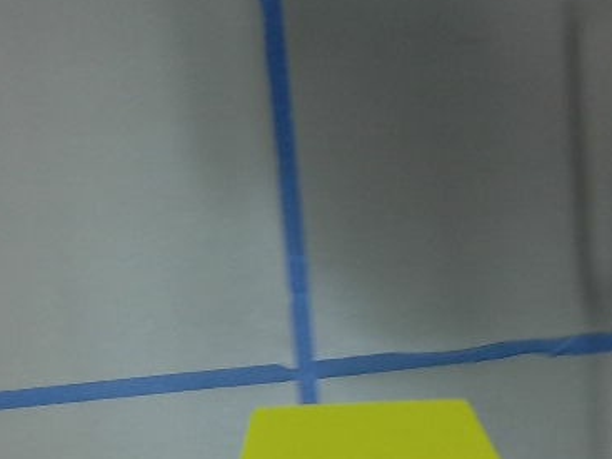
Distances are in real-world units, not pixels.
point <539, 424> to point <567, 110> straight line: 0.163 metres
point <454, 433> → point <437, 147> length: 0.244 metres
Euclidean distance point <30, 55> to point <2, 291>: 0.119 metres
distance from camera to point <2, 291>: 0.395 metres
